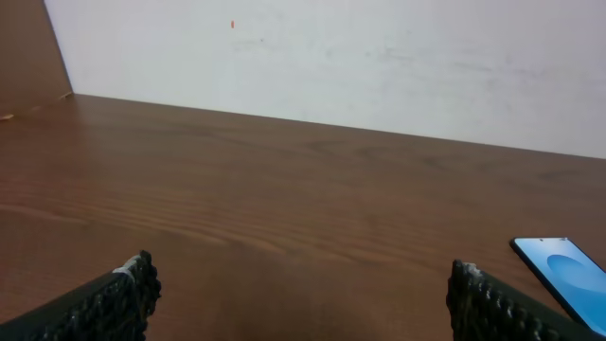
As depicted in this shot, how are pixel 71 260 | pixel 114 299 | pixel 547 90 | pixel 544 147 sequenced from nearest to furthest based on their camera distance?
pixel 114 299, pixel 71 260, pixel 547 90, pixel 544 147

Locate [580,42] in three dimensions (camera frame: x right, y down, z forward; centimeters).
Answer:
(45.2, -21.1, 50.1)

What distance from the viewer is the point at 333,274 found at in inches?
11.97

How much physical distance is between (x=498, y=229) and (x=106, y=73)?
0.74m

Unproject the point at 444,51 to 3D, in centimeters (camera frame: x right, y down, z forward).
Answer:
(24.0, -20.6, 52.9)

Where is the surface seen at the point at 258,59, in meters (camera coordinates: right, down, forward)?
(-0.086, -0.207, 0.570)

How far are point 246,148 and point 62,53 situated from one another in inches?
17.44

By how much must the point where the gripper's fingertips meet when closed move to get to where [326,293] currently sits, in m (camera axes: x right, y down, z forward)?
(0.020, 0.080, 0.190)

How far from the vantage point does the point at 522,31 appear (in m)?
0.50

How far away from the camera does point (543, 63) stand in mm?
523

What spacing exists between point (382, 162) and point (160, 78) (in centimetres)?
46.0

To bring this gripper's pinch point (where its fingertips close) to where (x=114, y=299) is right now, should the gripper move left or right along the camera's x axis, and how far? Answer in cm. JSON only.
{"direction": "left", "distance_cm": 4.8}

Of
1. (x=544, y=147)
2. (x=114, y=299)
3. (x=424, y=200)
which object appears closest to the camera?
(x=114, y=299)

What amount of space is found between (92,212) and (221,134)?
243 millimetres

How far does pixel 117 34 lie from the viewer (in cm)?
57.4

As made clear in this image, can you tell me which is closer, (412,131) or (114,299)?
(114,299)

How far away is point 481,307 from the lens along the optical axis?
82mm

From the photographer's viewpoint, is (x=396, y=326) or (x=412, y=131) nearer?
(x=396, y=326)

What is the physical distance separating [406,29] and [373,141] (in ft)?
0.65

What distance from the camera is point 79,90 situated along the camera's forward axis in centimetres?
64.3

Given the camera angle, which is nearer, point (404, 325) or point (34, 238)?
point (404, 325)

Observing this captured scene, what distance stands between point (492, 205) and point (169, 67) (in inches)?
23.95

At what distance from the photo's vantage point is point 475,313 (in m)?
0.08

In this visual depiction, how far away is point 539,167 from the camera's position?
542 millimetres

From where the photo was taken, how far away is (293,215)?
0.38 metres

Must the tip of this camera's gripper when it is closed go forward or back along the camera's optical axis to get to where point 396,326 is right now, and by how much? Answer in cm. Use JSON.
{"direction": "forward", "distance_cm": 16.7}

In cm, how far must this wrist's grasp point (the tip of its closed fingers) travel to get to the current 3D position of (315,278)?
21.5
